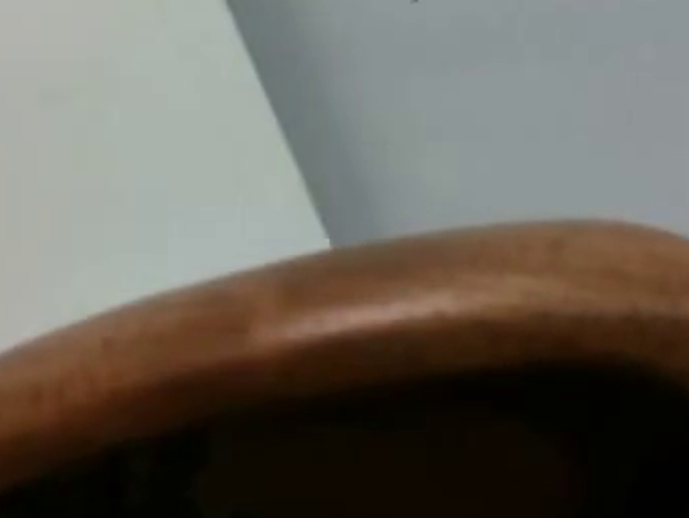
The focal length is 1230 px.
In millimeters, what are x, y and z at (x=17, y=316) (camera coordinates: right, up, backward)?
(-122, -21, -455)

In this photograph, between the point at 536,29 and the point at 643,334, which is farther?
the point at 536,29

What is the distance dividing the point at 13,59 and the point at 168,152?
8.4 centimetres

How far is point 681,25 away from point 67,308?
263mm

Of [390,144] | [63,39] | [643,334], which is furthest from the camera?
[390,144]

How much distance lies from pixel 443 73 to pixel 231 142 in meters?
0.10

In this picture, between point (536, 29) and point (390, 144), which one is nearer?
point (536, 29)

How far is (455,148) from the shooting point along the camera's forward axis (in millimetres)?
580

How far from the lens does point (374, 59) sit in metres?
0.57

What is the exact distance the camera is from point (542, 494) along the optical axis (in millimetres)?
123

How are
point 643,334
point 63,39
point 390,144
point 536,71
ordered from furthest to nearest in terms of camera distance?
point 390,144
point 536,71
point 63,39
point 643,334

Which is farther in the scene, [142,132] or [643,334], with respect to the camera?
[142,132]

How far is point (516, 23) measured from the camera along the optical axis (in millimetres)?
522

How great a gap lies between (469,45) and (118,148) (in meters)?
0.16

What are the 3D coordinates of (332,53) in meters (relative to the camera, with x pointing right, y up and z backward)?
(-0.006, 0.098, -0.585)

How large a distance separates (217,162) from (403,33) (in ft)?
0.34

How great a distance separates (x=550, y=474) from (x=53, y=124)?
0.38m

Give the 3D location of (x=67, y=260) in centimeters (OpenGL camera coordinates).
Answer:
(-10.7, 0.0, -47.4)

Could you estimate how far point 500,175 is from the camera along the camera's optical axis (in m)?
0.58

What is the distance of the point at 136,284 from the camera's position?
19.74 inches

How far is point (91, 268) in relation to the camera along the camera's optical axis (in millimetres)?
484

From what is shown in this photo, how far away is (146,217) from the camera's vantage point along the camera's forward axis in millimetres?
506

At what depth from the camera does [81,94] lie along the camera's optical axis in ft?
1.58
